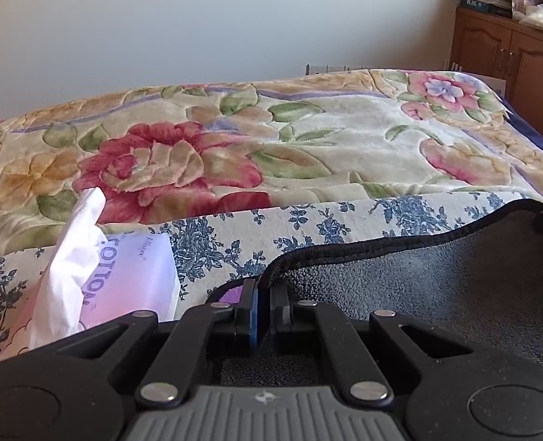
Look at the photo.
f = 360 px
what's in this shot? A black gripper in front of a dark fabric item with black edging, with a tissue box on the left and floral fabric behind.
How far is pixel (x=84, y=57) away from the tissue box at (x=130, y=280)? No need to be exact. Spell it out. one hundred thirty-one centimetres
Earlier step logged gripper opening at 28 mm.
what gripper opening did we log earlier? 28 mm
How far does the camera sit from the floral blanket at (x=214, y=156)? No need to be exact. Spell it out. forty-six centimetres
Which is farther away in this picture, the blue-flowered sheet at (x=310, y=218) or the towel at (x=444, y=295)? the blue-flowered sheet
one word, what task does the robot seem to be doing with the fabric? folding
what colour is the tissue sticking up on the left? white
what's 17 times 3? 51
